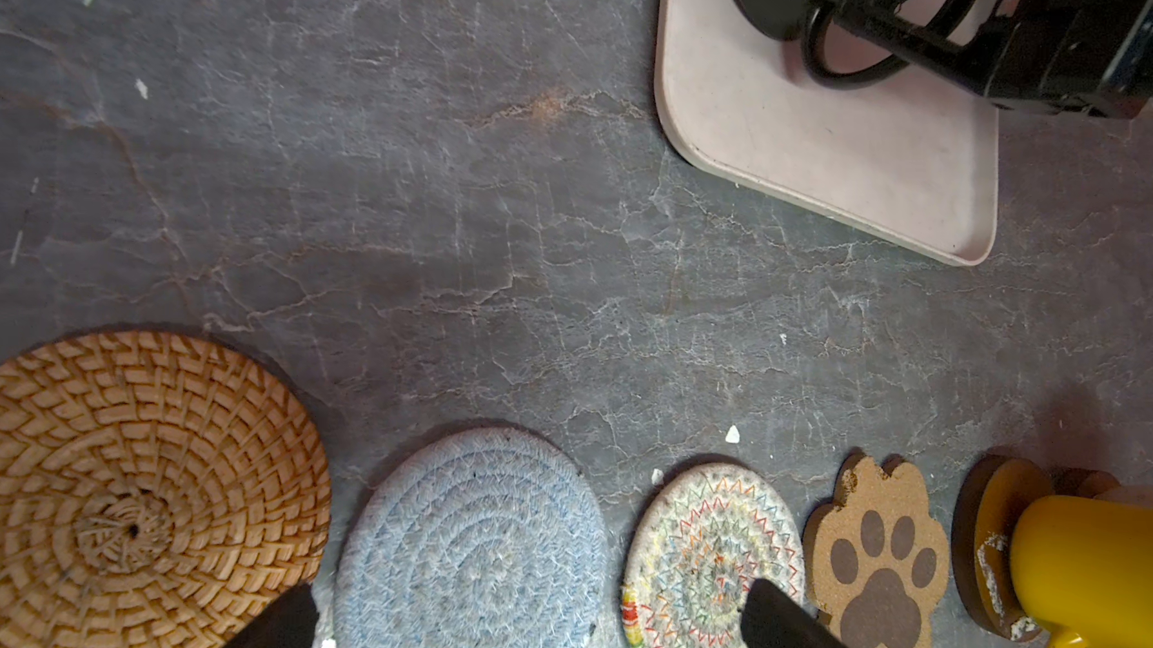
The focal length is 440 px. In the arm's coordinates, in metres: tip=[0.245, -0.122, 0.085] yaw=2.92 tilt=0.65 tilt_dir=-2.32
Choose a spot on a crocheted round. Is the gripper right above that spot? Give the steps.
Crocheted round: pixel (471, 561)
Going straight down, the gripper lands at: (455, 522)
Gap right in the picture ≈ 0.006 m
Gap up in the picture ≈ -0.014 m
Picture right, in the arm's axes = (cos(yaw), sin(yaw)) = (cos(2.92), sin(2.92)) = (-0.976, 0.220)
Picture up, in the arm's axes = (-sin(yaw), cos(yaw)) = (-0.220, -0.976)
Move = gap right × picture right + gap up × picture up = 0.006 × (-0.976, 0.220) + (-0.014) × (-0.220, -0.976) = (-0.003, 0.015) m
Goal = tip + move = (0.245, -0.122) + (-0.003, 0.015) = (0.242, -0.107) m
Distance to move = √((-0.003)² + 0.015²) = 0.015 m
Lined up (within 0.02 m)? 0.015 < 0.02, so yes
